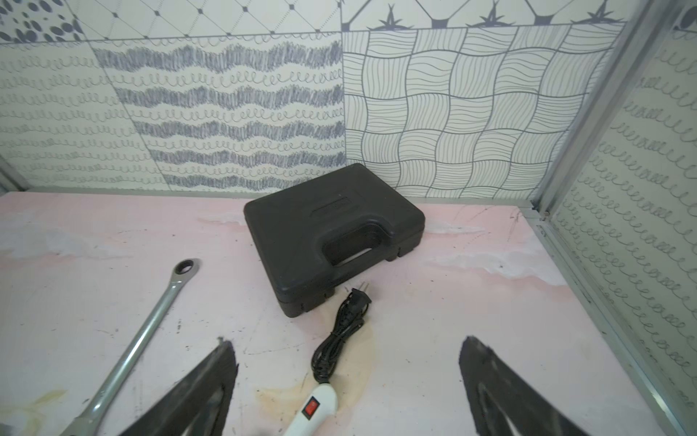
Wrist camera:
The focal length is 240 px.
What depth would a depth sensor at the camera report for the surface at 241,63? It's 39 cm away.
At what distance from the camera does the black case near 332,235 appear? Somewhere near 34 cm.
the surface at 611,284 or the surface at 154,118 nearer to camera The surface at 611,284 is in front.
is the camera less than 22 cm away from the surface at 400,129
Reply YES or NO. NO
Pick the nearer of the surface at 343,263 and the surface at 173,63. The surface at 343,263 is closest.
